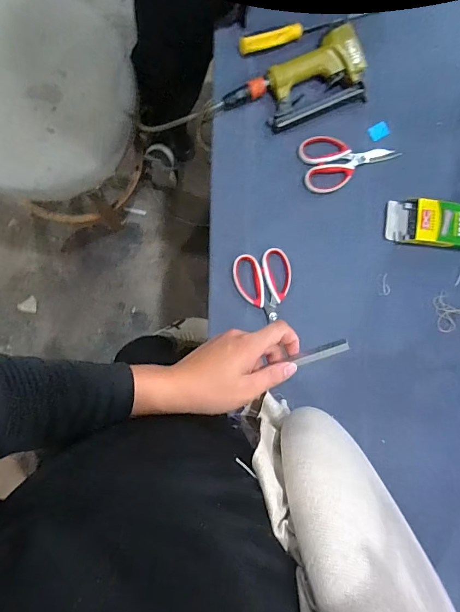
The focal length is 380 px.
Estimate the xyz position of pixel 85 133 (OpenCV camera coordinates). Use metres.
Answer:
(-0.314, -0.376, 0.829)

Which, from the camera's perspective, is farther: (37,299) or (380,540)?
(37,299)

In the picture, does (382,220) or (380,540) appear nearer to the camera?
(380,540)

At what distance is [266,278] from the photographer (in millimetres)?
667

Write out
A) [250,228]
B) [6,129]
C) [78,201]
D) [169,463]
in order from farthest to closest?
[78,201]
[6,129]
[250,228]
[169,463]

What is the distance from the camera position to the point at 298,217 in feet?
2.263

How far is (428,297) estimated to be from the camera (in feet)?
2.351

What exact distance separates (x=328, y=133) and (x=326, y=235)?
188mm

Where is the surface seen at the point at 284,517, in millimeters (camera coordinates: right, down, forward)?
(51, 200, 359)

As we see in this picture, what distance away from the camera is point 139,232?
1395 millimetres

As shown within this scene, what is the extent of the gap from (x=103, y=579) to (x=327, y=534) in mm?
183

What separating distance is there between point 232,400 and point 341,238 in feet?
1.419

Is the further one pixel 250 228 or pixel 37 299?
pixel 37 299

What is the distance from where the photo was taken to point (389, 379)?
2.309ft

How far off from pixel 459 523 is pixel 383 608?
1.745ft

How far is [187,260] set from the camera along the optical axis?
1.472 m

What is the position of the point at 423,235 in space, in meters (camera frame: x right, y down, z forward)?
(0.346, -0.126, 0.681)

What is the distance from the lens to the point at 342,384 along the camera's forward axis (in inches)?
27.08

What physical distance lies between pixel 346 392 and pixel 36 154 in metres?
0.786

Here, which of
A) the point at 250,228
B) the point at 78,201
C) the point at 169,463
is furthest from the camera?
the point at 78,201

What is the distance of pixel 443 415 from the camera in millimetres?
711

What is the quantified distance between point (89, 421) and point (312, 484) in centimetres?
21.7

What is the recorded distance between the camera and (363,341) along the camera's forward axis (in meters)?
0.696
